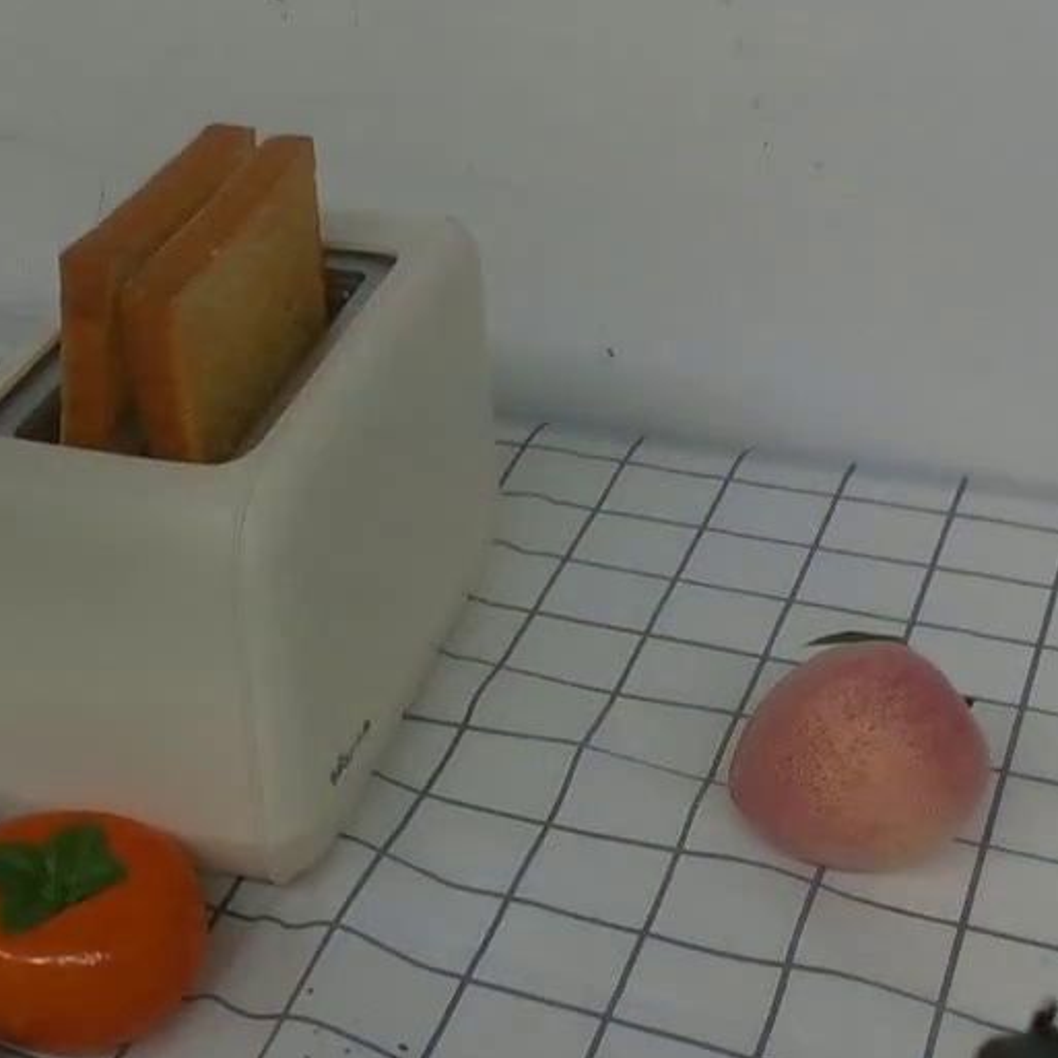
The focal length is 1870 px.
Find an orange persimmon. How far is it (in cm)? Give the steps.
Pixel: (71, 916)
Edge pixels: (67, 811), (67, 1052)
Apparent size = 1052 − 811 = 241 px
True size ≈ 7.6 cm
Distance from the camera = focal length × true size / apparent size = 1870 × 7.6 / 241 = 59.0 cm
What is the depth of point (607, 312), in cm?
84.0
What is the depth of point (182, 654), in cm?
56.5
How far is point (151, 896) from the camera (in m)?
0.573
